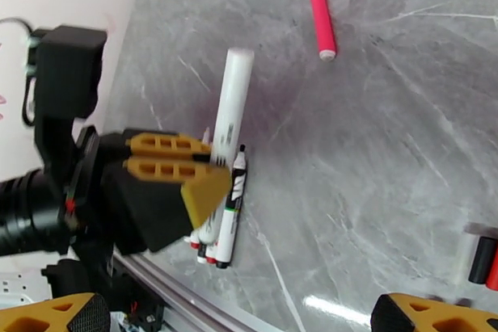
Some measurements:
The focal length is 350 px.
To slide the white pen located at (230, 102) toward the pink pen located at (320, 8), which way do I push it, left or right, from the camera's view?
right

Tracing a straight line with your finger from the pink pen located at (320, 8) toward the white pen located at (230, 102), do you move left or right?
left

